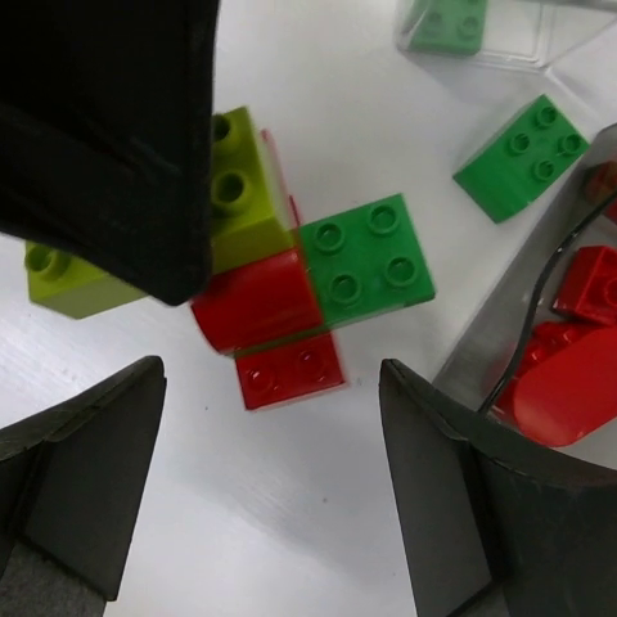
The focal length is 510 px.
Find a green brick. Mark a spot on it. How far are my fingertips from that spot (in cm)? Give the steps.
Where the fingertips would meet: at (269, 369), depth ≈ 14.9 cm
Green brick: at (539, 147), depth ≈ 21.9 cm
Forward = object depth − fingertip depth = 21.9 − 14.9 = 7.0 cm
Right of the fingertips ≈ 11.5 cm
Down from the fingertips ≈ -8.8 cm
Straight-line distance = √(forward² + right² + down²) = √(7.0² + 11.5² + (-8.8)²) = 16.1 cm
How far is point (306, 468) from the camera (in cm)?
25.0
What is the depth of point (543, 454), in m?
0.079
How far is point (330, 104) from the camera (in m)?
0.234
